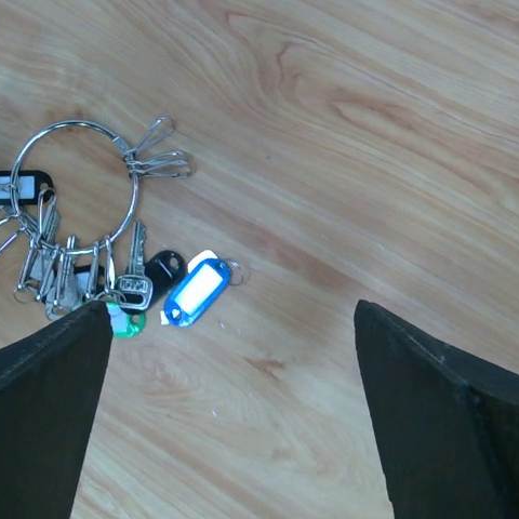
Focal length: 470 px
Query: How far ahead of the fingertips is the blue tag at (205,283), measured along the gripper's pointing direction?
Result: 8.2 cm
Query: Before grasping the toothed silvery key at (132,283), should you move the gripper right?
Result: no
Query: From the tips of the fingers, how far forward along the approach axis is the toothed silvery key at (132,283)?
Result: 8.6 cm
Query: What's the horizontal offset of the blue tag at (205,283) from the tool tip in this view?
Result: left: 1.1 cm
